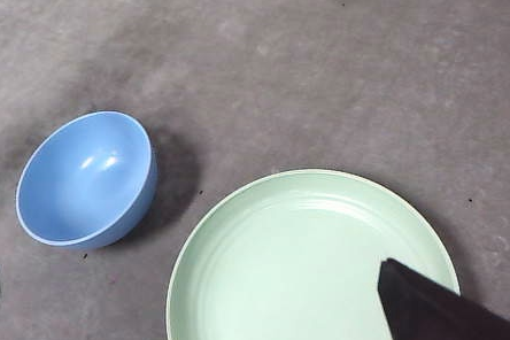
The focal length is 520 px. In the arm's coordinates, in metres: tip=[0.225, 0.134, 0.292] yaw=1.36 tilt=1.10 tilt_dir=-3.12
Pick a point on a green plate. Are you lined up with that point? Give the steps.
Green plate: at (279, 338)
Spot straight below the gripper: below the picture
Gap right in the picture ≈ -0.043 m
Gap up in the picture ≈ 0.076 m
Picture right, in the arm's axes = (cos(yaw), sin(yaw)) = (cos(1.36), sin(1.36)) = (0.209, 0.978)
Picture up, in the arm's axes = (-sin(yaw), cos(yaw)) = (-0.978, 0.209)
Move = gap right × picture right + gap up × picture up = -0.043 × (0.209, 0.978) + 0.076 × (-0.978, 0.209) = (-0.083, -0.026) m
New position = tip + move = (0.225, 0.134) + (-0.083, -0.026) = (0.142, 0.108) m
Distance to move = √((-0.083)² + (-0.026)²) = 0.087 m
Lined up (within 0.02 m)? 0.087 ≥ 0.02, so no
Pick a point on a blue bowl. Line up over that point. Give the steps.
Blue bowl: at (85, 188)
Spot straight below the gripper: below the picture
Gap right in the picture ≈ -0.213 m
Gap up in the picture ≈ 0.235 m
Picture right, in the arm's axes = (cos(yaw), sin(yaw)) = (cos(1.36), sin(1.36)) = (0.209, 0.978)
Picture up, in the arm's axes = (-sin(yaw), cos(yaw)) = (-0.978, 0.209)
Move = gap right × picture right + gap up × picture up = -0.213 × (0.209, 0.978) + 0.235 × (-0.978, 0.209) = (-0.274, -0.159) m
New position = tip + move = (0.225, 0.134) + (-0.274, -0.159) = (-0.049, -0.025) m
Distance to move = √((-0.274)² + (-0.159)²) = 0.317 m
Already lined up (within 0.02 m)? 0.317 ≥ 0.02, so no
